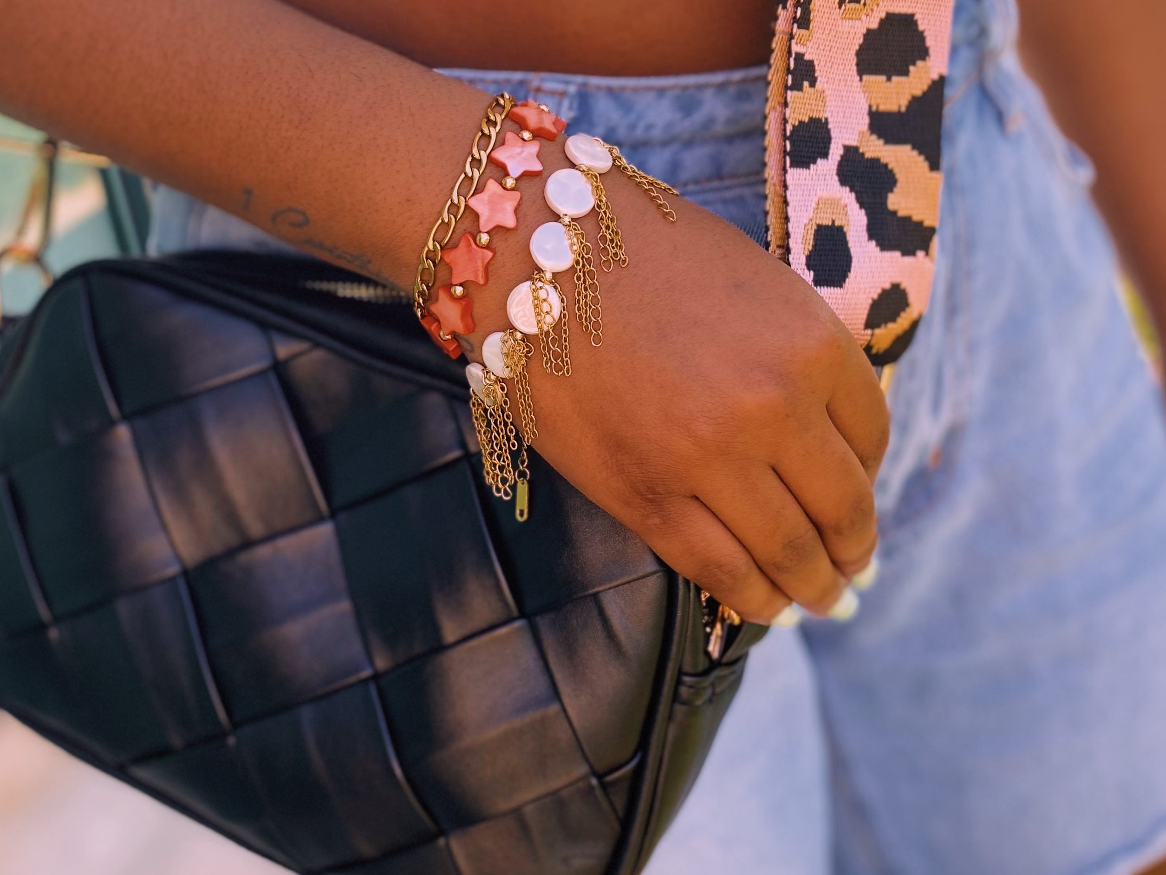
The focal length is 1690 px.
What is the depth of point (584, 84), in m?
0.47
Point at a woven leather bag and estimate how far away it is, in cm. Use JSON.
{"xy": [323, 598], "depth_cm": 47.1}
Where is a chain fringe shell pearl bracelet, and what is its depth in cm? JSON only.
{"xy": [531, 295], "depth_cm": 39.7}
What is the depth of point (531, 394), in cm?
40.5
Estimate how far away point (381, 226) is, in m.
0.42
